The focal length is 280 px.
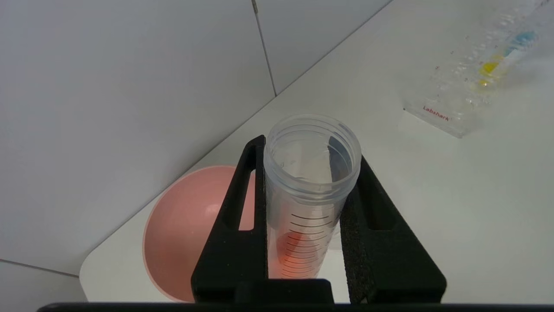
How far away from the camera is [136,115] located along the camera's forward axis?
1.052 ft

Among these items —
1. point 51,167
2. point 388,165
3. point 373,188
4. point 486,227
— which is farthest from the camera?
point 388,165

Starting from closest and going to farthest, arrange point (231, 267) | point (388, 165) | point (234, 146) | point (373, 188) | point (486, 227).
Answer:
point (231, 267)
point (373, 188)
point (486, 227)
point (388, 165)
point (234, 146)

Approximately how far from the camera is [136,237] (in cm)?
38.8

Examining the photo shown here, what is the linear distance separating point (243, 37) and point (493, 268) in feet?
1.293

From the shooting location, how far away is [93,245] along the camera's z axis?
384 mm

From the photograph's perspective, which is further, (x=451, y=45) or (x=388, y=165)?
(x=451, y=45)

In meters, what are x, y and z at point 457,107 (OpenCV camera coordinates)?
(0.245, -0.062, 0.370)

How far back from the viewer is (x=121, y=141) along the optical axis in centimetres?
32.6

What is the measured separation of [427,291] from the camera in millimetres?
63

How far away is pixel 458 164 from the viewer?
36.3cm

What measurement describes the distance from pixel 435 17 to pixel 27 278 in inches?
29.40

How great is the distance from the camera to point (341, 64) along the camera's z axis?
497 mm

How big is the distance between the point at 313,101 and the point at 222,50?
0.583ft

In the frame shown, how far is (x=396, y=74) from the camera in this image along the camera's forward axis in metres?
0.461

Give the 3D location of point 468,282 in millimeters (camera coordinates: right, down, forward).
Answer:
(207, 136, 294)

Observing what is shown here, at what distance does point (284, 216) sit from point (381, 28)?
53.4 cm

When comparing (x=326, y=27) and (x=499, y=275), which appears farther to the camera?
(x=326, y=27)

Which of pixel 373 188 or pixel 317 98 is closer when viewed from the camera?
pixel 373 188

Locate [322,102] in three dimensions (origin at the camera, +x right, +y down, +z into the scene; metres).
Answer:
(0.080, -0.085, 0.460)

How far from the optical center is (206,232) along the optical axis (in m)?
0.360

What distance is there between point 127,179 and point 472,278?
1.382 ft

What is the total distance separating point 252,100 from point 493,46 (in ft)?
1.124
